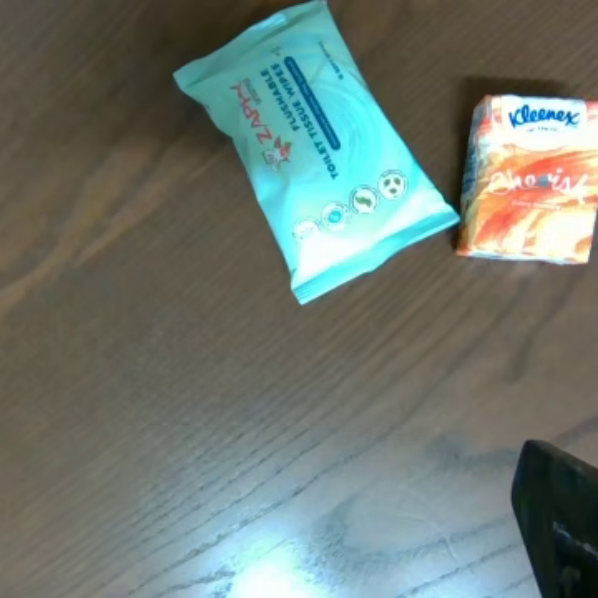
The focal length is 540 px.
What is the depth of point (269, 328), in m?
0.279
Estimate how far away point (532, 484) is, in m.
0.090
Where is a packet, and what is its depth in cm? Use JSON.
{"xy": [539, 135], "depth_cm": 23.9}
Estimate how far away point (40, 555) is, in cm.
28.8
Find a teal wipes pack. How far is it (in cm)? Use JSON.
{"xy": [349, 200], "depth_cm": 25.1}
